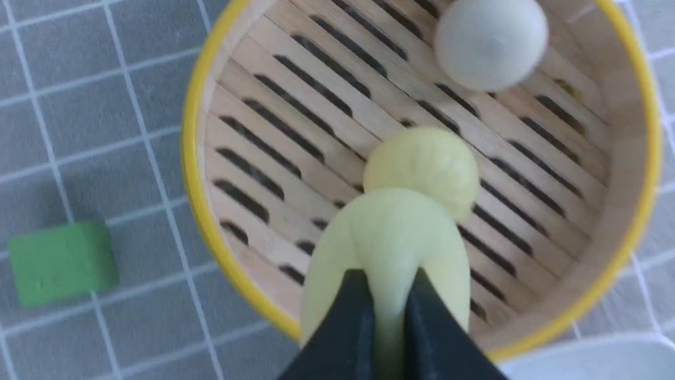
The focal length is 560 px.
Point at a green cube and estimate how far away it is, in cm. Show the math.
Position in the image: (62, 263)
Opposite edges: (55, 227), (71, 296)
Size in the image = √((71 − 55)² + (296 − 227)²) = 71 px
Real size ≈ 3.2 cm
Distance = focal length × real size / size in the image = 560 × 3.2 / 71 = 25.2 cm
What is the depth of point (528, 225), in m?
0.282
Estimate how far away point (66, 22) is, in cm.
29.4
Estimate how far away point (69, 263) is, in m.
0.254
